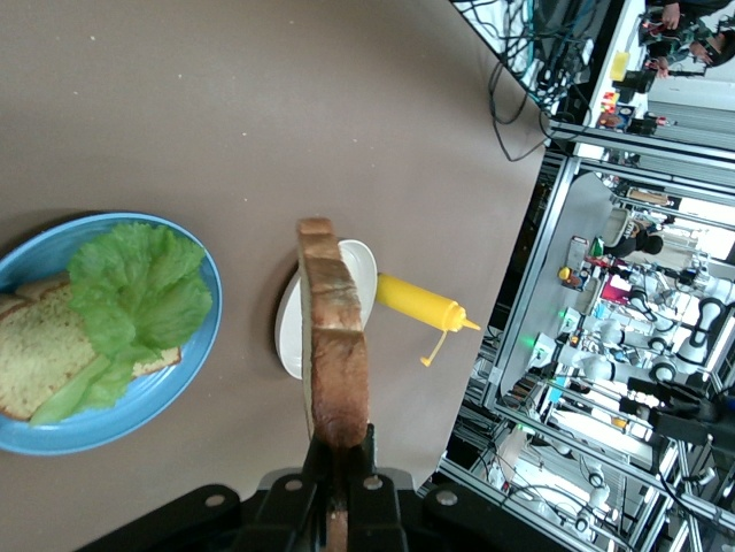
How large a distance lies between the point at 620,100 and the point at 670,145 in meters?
0.938

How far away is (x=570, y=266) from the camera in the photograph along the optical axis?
289.9cm

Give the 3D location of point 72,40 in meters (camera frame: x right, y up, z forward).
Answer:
(-0.195, 0.157, 0.289)

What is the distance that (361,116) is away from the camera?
0.568 meters

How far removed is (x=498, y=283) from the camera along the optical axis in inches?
58.70

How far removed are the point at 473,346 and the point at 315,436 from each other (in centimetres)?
141.8

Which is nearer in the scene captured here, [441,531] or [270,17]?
[441,531]

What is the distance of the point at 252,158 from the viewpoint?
445 mm

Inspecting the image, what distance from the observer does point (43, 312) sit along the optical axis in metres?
0.312

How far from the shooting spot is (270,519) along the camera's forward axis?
3.89 inches

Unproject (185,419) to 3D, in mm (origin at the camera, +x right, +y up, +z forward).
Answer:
(-204, -152, 486)

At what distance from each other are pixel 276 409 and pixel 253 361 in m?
0.113

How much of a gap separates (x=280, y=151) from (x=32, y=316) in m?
0.272

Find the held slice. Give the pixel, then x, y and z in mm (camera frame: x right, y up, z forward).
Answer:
(335, 355), at (-11, -23, 139)

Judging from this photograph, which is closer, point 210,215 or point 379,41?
point 210,215

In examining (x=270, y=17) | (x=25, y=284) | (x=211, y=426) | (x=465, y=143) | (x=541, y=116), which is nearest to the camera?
(x=25, y=284)

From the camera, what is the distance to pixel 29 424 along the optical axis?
0.332 m

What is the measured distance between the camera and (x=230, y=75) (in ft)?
1.289
